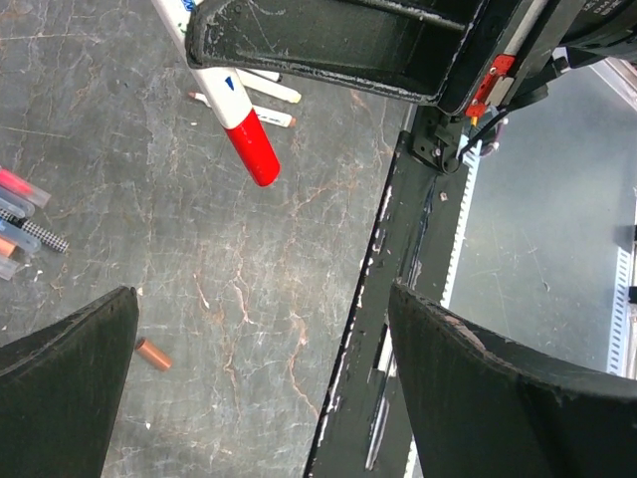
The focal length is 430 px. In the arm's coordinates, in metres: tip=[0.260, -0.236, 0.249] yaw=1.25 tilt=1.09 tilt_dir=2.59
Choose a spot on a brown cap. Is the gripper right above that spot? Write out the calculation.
Brown cap: pixel (152, 354)
Spot straight below the gripper: (151, 304)
Offset right in the picture: about 0.001 m
Offset up in the picture: about -0.041 m
Picture right, in the arm's axes = (cos(yaw), sin(yaw)) = (cos(1.25), sin(1.25)) = (0.315, 0.949)
Picture up, in the arm's axes = (-sin(yaw), cos(yaw)) = (-0.949, 0.315)
Move = offset right * picture right + offset up * picture up = 0.001 * (0.315, 0.949) + (-0.041) * (-0.949, 0.315) = (0.039, -0.012) m
Goal = tip + move = (0.260, -0.236) + (0.039, -0.012) = (0.299, -0.248) m
Distance to move = sqrt(0.039^2 + (-0.012)^2) = 0.041 m
Lined up (within 0.02 m)? 0.041 >= 0.02, so no
